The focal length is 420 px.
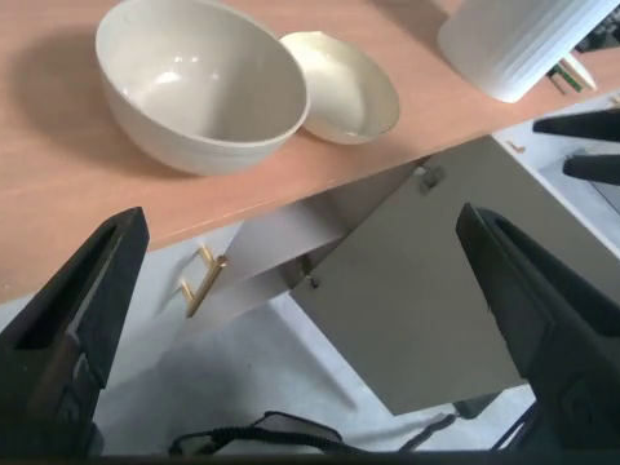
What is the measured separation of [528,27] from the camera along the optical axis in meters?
0.528

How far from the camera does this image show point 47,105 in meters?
0.251

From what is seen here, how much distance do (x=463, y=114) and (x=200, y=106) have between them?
316 millimetres

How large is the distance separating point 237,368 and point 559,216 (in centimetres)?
74.7

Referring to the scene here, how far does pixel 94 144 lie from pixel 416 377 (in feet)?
2.673

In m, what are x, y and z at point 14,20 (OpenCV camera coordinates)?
(-0.206, -0.148, 0.280)

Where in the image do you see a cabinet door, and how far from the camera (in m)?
(417, 284), 0.777 m

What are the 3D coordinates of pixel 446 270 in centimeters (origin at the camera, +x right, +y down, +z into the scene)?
(22.6, 6.4, 72.6)

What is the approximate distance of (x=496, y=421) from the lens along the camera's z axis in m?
1.337

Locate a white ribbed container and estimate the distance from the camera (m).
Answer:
(521, 47), 0.532 m

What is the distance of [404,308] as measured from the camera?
2.696 ft

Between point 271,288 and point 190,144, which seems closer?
point 190,144

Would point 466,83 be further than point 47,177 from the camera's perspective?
Yes

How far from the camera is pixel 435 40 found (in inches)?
23.37

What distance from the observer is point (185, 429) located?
2.925ft

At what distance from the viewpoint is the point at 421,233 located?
72.8 cm

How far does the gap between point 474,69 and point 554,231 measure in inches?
9.43

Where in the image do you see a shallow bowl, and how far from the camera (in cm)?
(346,84), 41.9 cm

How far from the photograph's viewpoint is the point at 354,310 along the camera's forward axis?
92.4cm

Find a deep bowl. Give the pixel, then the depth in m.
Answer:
[206,84], 0.329 m

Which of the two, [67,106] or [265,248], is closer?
[67,106]
